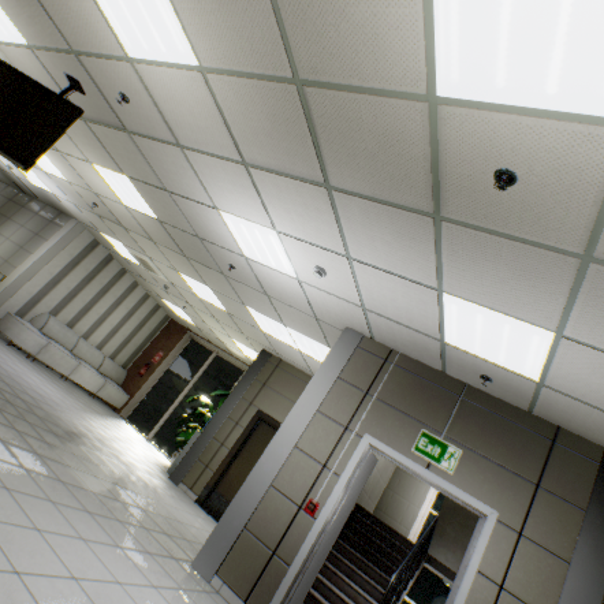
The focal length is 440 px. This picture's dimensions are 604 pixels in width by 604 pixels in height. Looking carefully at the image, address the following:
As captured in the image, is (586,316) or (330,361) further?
(330,361)

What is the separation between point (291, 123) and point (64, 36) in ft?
9.29

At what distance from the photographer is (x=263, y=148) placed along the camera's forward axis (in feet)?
12.5

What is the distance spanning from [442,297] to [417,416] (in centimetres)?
181

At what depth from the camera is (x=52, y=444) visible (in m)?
5.59

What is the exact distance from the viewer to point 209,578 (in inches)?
196

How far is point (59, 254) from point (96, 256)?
3.31 feet

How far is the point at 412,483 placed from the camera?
10712mm

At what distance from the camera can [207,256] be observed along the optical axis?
24.1 feet

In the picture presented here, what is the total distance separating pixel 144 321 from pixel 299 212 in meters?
11.5

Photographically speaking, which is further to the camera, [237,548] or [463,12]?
[237,548]

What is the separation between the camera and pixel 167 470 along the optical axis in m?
9.96

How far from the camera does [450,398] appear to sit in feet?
17.4

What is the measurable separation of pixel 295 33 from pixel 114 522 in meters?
4.69

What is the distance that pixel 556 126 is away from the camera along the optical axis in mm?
2138

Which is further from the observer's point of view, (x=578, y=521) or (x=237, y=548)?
(x=237, y=548)

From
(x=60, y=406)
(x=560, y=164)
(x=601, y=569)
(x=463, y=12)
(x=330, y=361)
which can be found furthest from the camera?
(x=60, y=406)

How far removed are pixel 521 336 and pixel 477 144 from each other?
2.05 m

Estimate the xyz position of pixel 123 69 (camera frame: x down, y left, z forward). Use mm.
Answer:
(-2294, 1746, 4097)

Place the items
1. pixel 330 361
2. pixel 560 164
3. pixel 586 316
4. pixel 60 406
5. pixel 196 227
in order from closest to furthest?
pixel 560 164 → pixel 586 316 → pixel 330 361 → pixel 196 227 → pixel 60 406

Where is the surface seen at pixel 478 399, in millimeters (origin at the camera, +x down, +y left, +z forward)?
(1108, -2066, 5205)

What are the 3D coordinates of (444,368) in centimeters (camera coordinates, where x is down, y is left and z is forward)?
(78, -174, 540)

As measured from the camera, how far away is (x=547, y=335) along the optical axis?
3.64 metres
